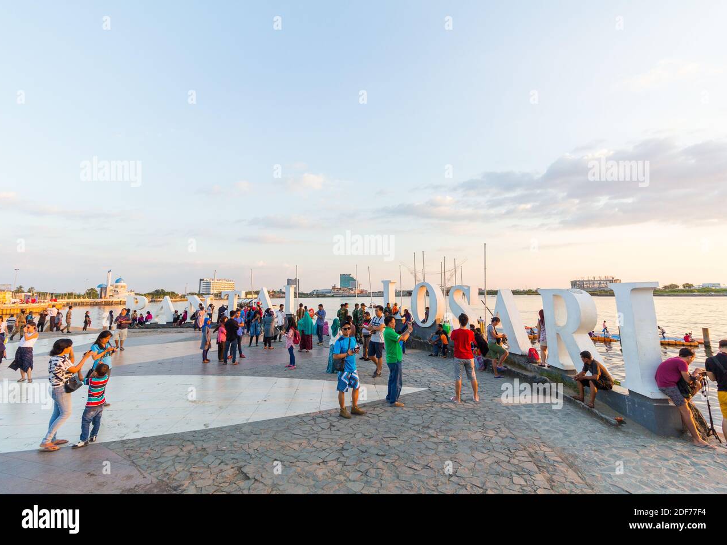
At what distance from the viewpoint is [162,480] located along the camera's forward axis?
3.96 meters

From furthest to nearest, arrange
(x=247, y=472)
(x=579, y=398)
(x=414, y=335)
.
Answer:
1. (x=414, y=335)
2. (x=579, y=398)
3. (x=247, y=472)

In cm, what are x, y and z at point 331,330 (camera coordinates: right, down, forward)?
(-140, 258, 1435)

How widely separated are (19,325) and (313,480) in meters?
26.7

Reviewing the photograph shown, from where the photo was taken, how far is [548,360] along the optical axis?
8.69 meters

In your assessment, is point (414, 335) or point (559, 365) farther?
point (414, 335)

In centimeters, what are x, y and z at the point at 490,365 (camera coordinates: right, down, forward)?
(403, 297, 1036)

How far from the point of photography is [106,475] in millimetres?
4096

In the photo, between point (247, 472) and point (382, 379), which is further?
point (382, 379)

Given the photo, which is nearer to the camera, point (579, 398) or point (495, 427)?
point (495, 427)

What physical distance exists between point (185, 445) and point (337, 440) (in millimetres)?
2325

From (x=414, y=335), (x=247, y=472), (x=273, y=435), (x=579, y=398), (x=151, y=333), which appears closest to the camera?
(x=247, y=472)

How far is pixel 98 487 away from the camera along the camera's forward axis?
12.6ft

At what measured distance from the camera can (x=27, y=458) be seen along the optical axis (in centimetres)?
460

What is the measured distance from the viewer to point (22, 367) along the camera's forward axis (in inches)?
338

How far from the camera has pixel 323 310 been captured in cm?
1539

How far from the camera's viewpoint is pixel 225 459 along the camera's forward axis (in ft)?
14.8

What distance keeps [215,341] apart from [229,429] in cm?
1329

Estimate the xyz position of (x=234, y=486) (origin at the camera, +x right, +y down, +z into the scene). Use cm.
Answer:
(-151, 251, 380)

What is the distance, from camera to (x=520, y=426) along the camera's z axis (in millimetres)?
5789

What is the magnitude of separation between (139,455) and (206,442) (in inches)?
33.8

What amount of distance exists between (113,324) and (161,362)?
16390 mm
